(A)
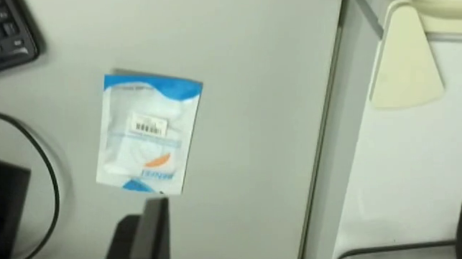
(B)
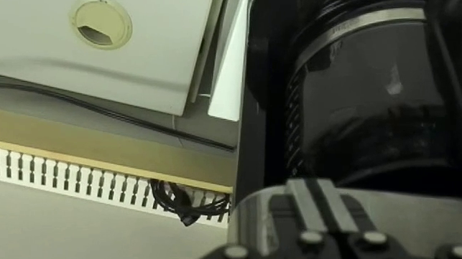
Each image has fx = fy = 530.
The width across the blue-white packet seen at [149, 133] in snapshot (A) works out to 136mm.
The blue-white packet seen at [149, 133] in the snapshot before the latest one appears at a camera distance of 778mm.
